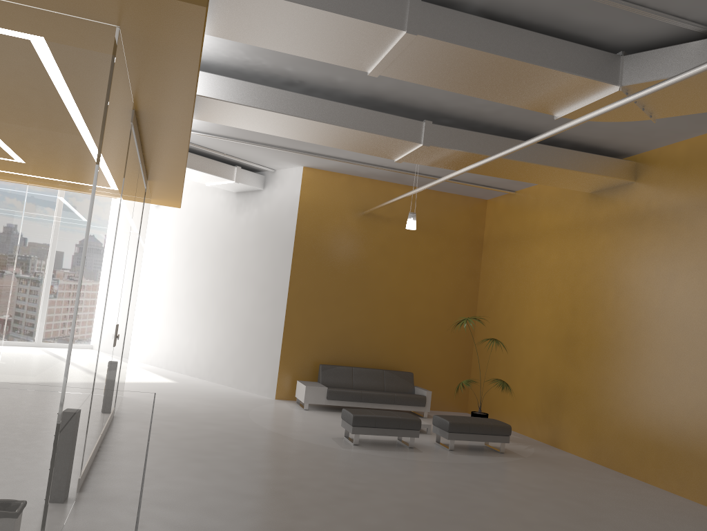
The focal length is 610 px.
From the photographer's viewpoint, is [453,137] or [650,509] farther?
[453,137]

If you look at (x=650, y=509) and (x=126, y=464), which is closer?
(x=126, y=464)

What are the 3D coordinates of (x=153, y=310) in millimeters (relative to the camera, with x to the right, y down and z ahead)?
(-4922, 1097, 15077)

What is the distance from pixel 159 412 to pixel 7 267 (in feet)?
19.6

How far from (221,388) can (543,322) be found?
249 inches

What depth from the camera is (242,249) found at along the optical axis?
12.9m

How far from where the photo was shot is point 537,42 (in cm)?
547

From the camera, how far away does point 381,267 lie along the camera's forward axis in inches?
485

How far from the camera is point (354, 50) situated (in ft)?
18.3

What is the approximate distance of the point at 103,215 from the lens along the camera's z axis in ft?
13.8

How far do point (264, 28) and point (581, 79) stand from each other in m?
2.92

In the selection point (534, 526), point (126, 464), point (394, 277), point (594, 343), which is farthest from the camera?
point (394, 277)

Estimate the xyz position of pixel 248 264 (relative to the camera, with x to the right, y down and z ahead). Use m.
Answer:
(-2.19, -0.02, 12.72)

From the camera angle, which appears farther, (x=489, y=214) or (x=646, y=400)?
(x=489, y=214)

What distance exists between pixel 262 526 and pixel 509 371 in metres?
7.52

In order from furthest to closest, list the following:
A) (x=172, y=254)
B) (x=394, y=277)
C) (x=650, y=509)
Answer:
(x=172, y=254) > (x=394, y=277) > (x=650, y=509)

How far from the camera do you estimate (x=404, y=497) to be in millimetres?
6032

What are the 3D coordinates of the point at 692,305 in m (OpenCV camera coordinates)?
(4.21, 0.50, 7.60)

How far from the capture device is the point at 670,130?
7785mm

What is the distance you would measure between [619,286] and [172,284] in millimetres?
9992

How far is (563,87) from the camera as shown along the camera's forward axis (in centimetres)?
588

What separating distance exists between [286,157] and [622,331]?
646 cm

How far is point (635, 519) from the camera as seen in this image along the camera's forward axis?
243 inches
